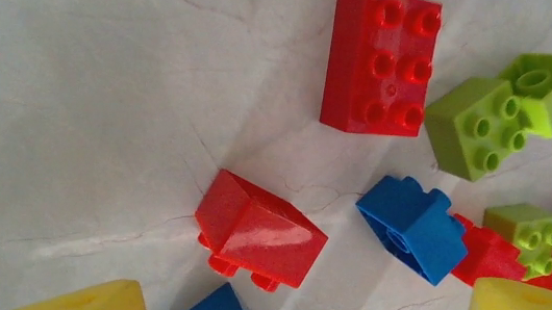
Q1. Looking at the picture, is the blue brick at (409, 220) down or up from the lime brick at (474, 128)? Just say which.
A1. down

Q2. Is the blue brick at (409, 220) thinner than 6 cm in width?
A2. yes

Q3. Is the lime brick at (474, 128) less broad than 2 cm?
A3. no

